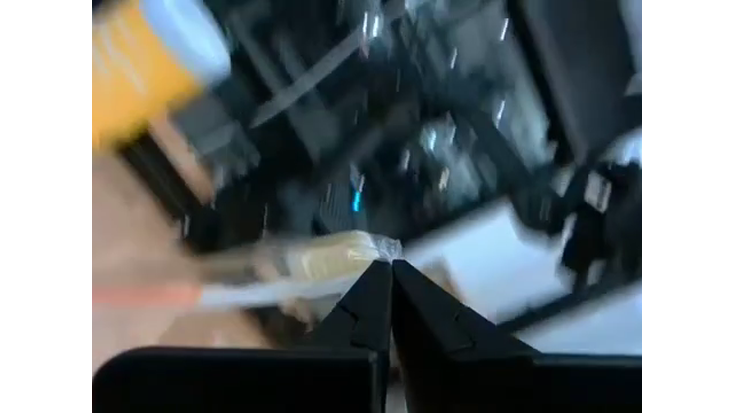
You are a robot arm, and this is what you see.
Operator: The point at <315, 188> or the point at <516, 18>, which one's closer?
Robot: the point at <315, 188>
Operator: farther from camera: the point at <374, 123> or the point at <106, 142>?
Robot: the point at <374, 123>
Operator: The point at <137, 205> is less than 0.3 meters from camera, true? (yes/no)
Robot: no
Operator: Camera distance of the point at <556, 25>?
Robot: 2.98 meters
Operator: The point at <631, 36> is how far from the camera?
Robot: 2.96 meters
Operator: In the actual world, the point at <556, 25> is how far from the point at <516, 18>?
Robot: 0.31 meters
